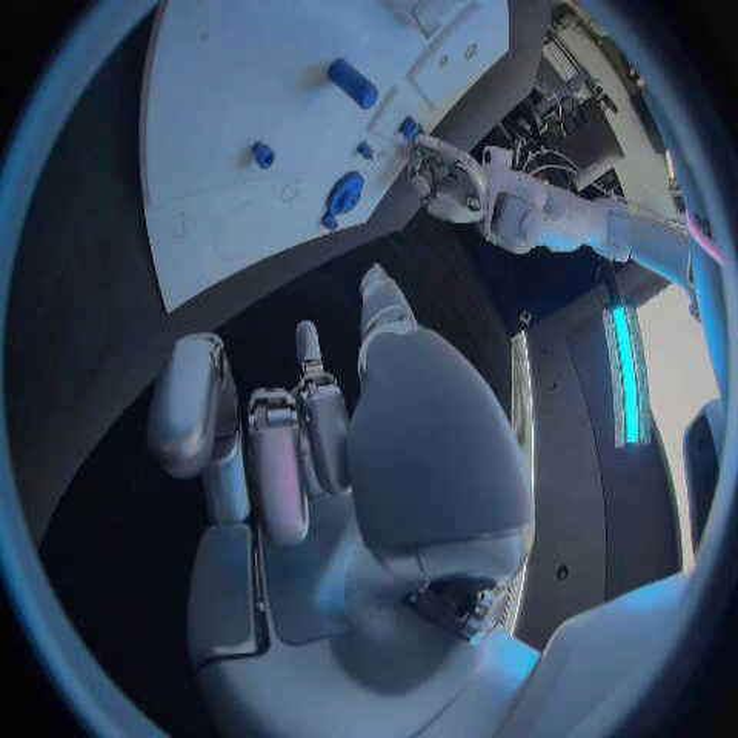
Question: How far does the board at (200,231) lie from the point of view of this shot? I need it in mm. No need to be exact. Leave out the unit.
Answer: 123

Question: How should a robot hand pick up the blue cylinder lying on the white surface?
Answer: Grip it gently around its curved sides and lift it straight up so it doesn't roll away.

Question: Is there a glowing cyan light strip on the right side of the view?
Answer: Yes

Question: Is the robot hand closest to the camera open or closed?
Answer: Open, with fingers partly curled

